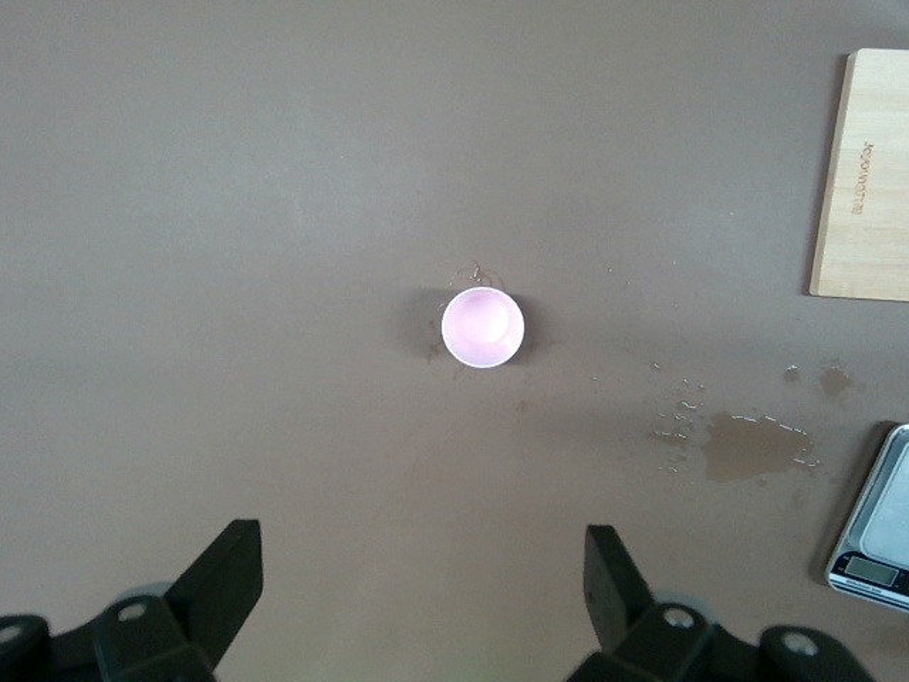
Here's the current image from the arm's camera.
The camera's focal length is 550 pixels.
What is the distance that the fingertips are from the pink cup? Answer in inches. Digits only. 17.4
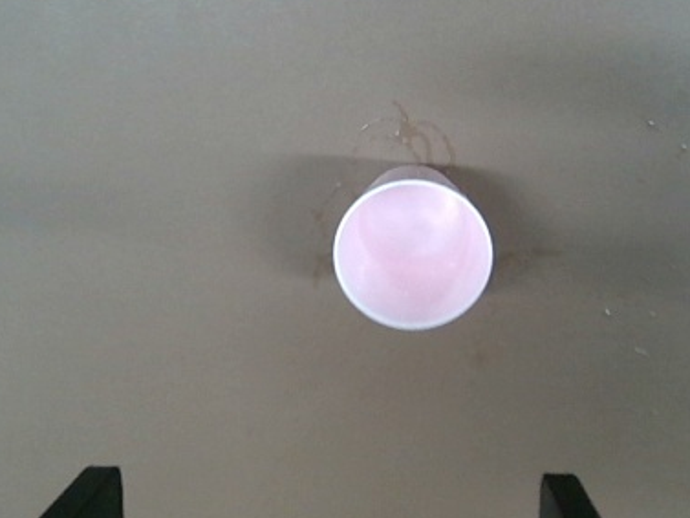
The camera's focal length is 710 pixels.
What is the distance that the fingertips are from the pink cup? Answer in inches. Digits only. 10.7
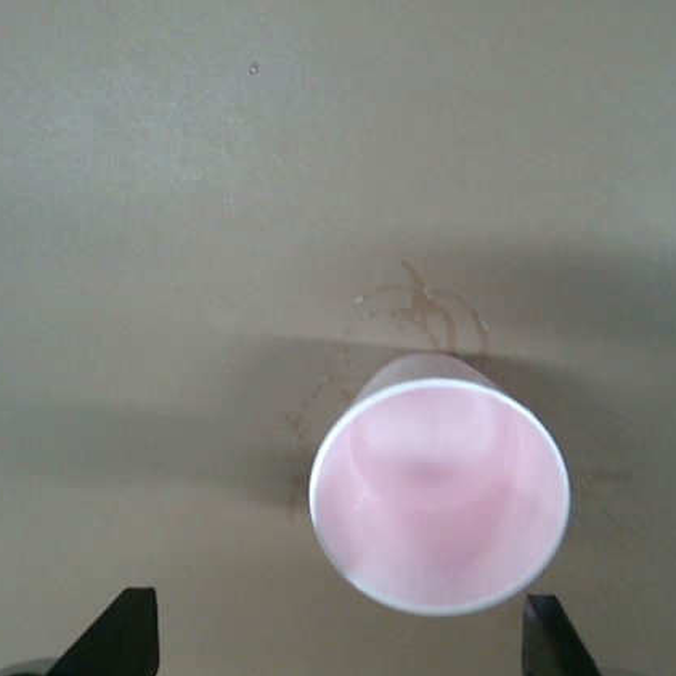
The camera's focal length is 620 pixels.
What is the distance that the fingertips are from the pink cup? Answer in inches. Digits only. 4.3
